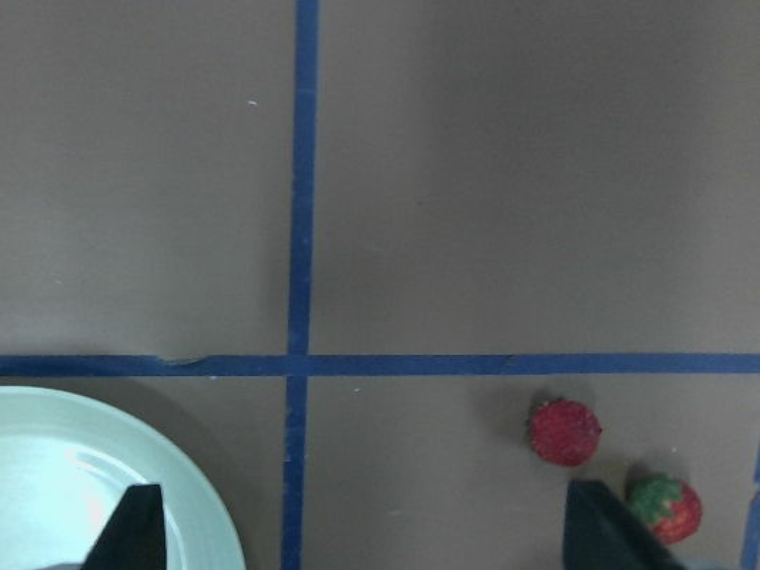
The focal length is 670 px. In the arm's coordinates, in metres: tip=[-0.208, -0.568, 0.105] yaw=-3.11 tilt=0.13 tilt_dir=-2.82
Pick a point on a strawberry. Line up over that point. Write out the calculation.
Strawberry: pixel (663, 502)
Spot straight below the gripper: (312, 380)
Error right in the image ≈ 0.159 m
Error up in the image ≈ -0.061 m
Image right, in the arm's axes = (cos(yaw), sin(yaw)) = (cos(-3.11), sin(-3.11)) = (-1.000, -0.032)
Image up, in the arm's axes = (-sin(yaw), cos(yaw)) = (0.032, -1.000)
Move = error right × image right + error up × image up = 0.159 × (-1.000, -0.032) + (-0.061) × (0.032, -1.000) = (-0.161, 0.056) m
Target = tip + move = (-0.208, -0.568) + (-0.161, 0.056) = (-0.369, -0.512) m
Length of the move = √((-0.161)² + 0.056²) = 0.170 m
Lined up to begin with (within 0.02 m)? 0.170 ≥ 0.02, so no
